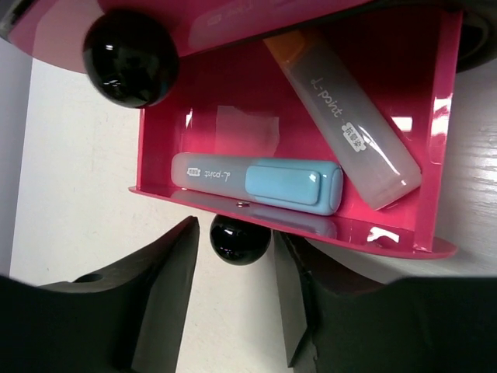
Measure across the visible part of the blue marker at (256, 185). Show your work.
Physical size ≈ 2.2 cm
Edges: (255, 201), (258, 158)
Size in the image = √((258 − 255)² + (201 − 158)²) = 43 px
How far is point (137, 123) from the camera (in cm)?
29.1
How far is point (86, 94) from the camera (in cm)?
38.8
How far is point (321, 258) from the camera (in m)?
0.094
